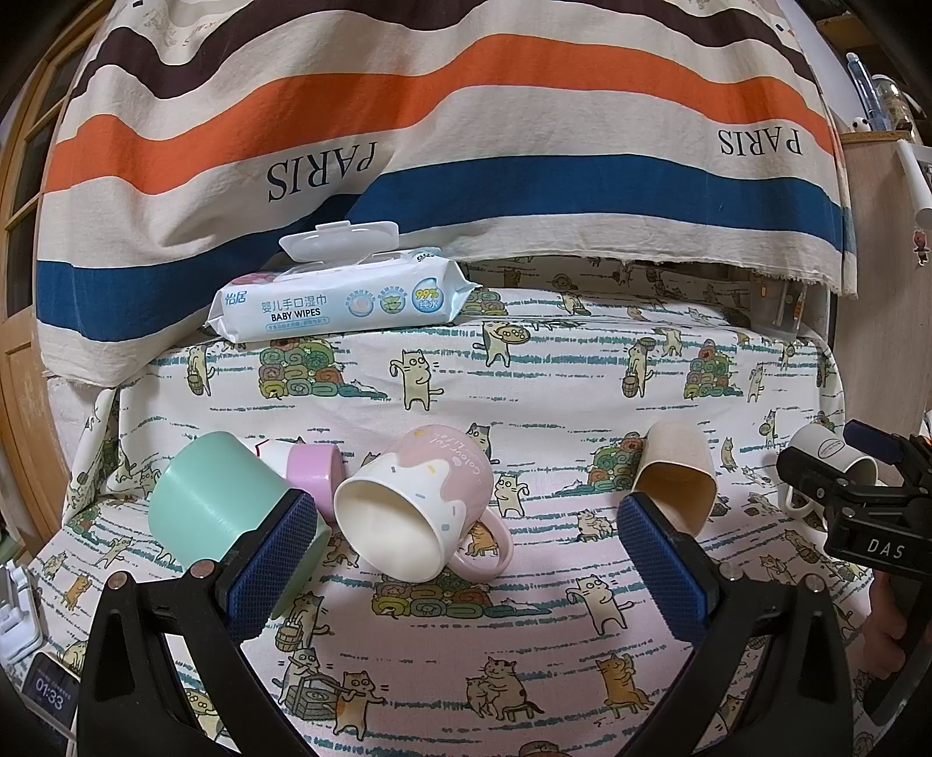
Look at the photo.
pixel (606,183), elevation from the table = 29.4 cm
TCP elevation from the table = 11.6 cm
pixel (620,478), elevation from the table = 0.0 cm
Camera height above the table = 18.8 cm
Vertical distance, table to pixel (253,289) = 19.1 cm
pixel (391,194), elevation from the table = 27.5 cm
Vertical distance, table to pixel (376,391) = 10.1 cm
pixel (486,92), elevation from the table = 37.6 cm
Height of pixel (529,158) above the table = 31.5 cm
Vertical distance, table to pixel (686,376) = 10.7 cm
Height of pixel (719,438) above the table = 3.1 cm
